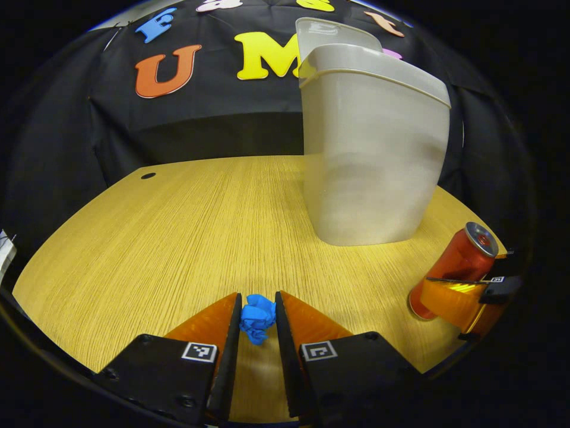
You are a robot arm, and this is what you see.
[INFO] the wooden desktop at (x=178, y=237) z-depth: 23.8 cm
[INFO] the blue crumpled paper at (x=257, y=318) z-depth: 11.1 cm
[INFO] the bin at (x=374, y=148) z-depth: 15.6 cm
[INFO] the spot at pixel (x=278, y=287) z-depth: 18.3 cm
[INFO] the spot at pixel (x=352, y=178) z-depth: 17.8 cm
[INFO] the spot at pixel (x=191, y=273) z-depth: 18.7 cm
